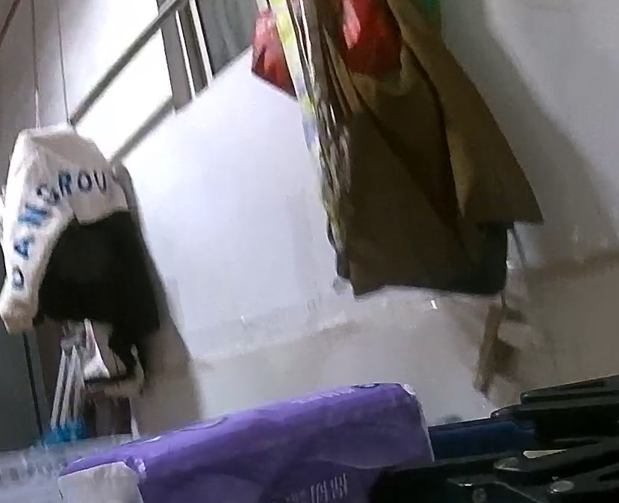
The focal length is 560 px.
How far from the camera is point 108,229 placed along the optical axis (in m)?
1.561

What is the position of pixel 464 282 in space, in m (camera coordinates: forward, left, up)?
(0.763, -0.216, -0.034)

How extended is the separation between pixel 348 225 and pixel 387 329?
33.7 centimetres

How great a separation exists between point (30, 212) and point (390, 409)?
4.499ft

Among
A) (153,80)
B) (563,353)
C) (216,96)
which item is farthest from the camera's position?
(153,80)

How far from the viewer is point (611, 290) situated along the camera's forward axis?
0.728 metres

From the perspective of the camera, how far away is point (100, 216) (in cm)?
157.0

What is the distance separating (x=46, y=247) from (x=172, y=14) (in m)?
0.664

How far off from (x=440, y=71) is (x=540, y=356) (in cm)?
43.8

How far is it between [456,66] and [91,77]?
5.073ft

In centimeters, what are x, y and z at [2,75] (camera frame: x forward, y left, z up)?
(276.1, 165.8, 110.8)

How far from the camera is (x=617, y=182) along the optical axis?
2.382 ft

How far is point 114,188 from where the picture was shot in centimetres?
167.3

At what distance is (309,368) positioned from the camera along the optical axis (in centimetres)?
114.4

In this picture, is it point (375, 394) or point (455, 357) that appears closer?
point (375, 394)

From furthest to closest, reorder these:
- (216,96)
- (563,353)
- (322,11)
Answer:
(216,96)
(322,11)
(563,353)

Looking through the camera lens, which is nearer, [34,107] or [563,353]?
[563,353]

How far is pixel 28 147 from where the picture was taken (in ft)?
4.632

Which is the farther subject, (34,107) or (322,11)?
(34,107)

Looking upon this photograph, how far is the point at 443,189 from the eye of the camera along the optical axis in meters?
0.727

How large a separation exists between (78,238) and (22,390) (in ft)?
5.106

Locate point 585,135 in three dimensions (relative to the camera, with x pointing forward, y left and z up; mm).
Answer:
(760, -417, 194)

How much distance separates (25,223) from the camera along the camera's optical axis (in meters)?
1.310
